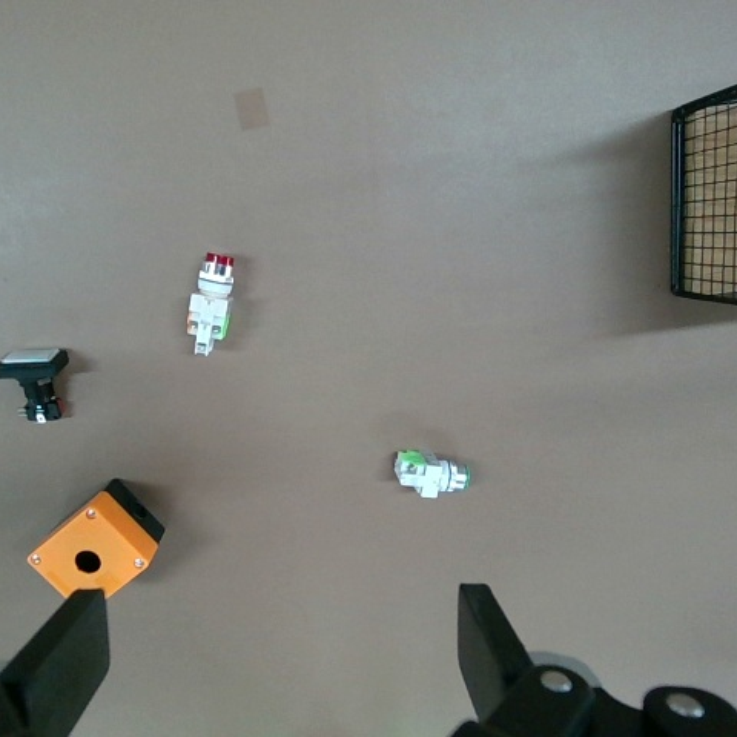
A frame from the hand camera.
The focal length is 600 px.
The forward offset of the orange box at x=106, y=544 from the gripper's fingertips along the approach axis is 31.6 cm.
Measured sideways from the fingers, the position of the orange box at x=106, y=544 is 16.9 cm left.
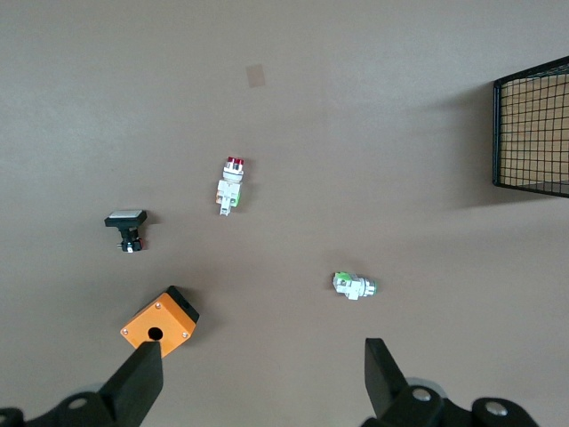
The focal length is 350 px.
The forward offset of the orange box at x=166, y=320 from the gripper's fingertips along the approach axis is 31.5 cm.
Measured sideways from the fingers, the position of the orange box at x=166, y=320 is 16.2 cm left.
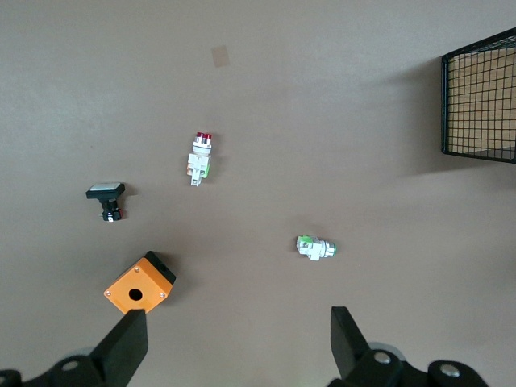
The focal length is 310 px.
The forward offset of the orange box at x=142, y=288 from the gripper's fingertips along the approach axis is 31.6 cm.
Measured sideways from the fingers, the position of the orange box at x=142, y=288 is 17.6 cm left.
